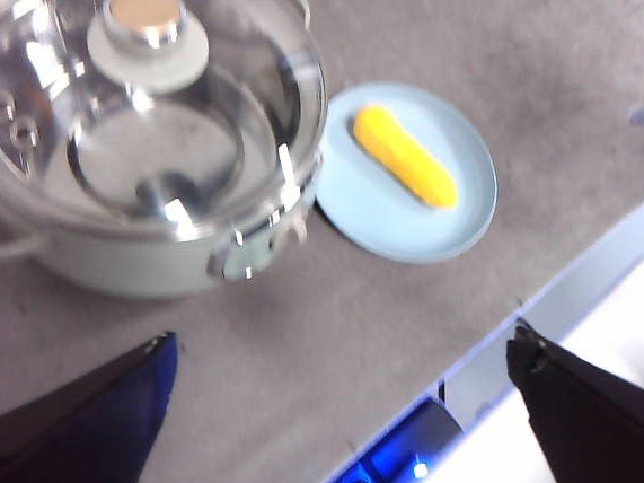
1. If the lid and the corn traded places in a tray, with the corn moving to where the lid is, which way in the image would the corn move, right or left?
Left.
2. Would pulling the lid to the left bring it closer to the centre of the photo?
No.
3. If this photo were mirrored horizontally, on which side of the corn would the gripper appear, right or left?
Right.
